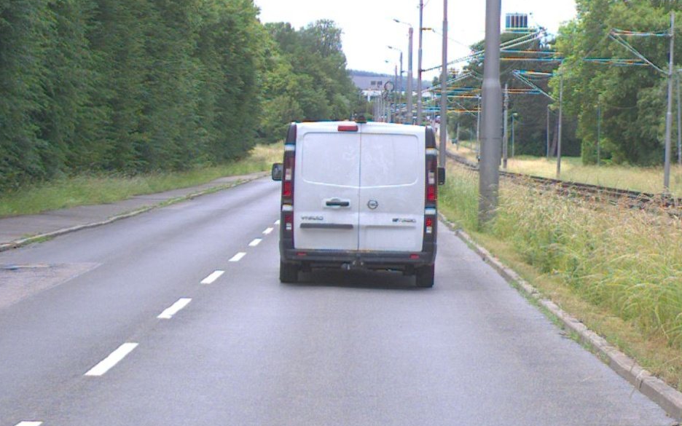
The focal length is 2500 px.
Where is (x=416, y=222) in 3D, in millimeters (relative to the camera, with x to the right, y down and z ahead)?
(854, 111, 28359)

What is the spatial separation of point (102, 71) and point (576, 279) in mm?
43085

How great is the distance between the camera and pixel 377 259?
28.2m

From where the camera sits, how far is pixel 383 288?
2896 cm

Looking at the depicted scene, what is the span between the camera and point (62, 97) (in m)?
69.0

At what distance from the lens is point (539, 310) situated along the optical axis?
25978mm

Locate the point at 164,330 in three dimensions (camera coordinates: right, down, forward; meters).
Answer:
(-1.52, 1.01, 21.50)

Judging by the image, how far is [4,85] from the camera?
53.0 m

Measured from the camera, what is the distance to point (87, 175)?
2780 inches

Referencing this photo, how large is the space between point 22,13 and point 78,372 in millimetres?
38984

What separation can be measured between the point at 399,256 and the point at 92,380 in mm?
11708

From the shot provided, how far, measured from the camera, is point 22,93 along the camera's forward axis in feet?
185

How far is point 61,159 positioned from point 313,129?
4088 cm

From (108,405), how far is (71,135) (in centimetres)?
5737

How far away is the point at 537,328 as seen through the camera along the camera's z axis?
23024 millimetres

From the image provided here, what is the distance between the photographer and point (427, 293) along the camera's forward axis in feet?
93.7

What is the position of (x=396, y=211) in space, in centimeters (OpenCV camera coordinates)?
(63, -2, 2834)
